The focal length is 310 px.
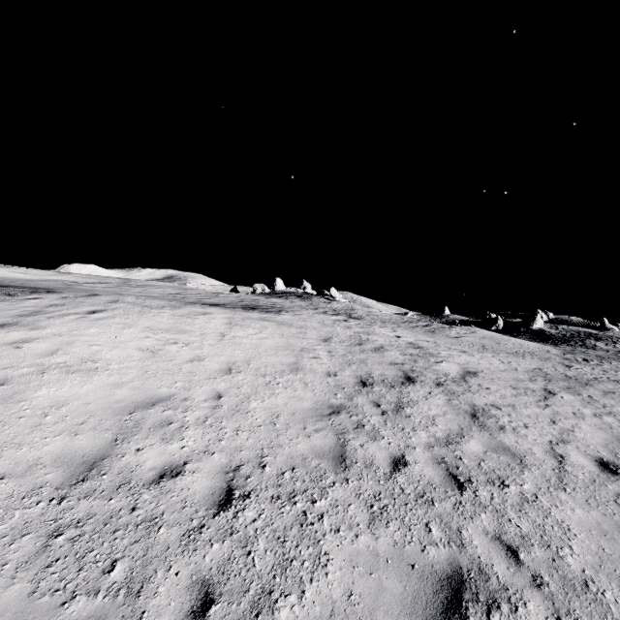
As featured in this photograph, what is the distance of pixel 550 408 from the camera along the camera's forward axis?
397 inches

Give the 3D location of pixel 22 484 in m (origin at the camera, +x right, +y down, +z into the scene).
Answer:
(-3.92, 2.38, 4.23)

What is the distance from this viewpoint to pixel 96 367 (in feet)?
24.0

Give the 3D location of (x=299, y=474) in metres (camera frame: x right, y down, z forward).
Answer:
(-0.17, 2.79, 5.27)

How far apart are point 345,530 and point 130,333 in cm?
807

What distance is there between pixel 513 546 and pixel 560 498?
2031 mm

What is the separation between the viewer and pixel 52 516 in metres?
3.90

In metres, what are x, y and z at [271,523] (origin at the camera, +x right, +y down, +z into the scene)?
(-0.53, 2.94, 4.26)

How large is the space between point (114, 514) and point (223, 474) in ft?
4.93

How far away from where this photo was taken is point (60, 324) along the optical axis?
8906 millimetres

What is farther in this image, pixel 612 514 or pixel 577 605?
pixel 612 514

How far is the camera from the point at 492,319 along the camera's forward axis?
61.9 meters

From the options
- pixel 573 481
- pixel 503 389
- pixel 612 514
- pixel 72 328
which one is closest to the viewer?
pixel 612 514

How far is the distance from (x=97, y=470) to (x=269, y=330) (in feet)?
28.1

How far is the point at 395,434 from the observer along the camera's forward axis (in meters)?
7.02

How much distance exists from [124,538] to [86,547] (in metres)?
0.38

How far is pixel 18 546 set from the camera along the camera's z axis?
138 inches

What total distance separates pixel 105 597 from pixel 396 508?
385 centimetres

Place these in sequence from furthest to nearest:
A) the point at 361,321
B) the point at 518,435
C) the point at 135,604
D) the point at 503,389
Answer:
the point at 361,321
the point at 503,389
the point at 518,435
the point at 135,604

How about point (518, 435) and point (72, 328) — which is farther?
point (72, 328)

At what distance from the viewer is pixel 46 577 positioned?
3242mm

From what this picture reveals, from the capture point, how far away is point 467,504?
5.18m
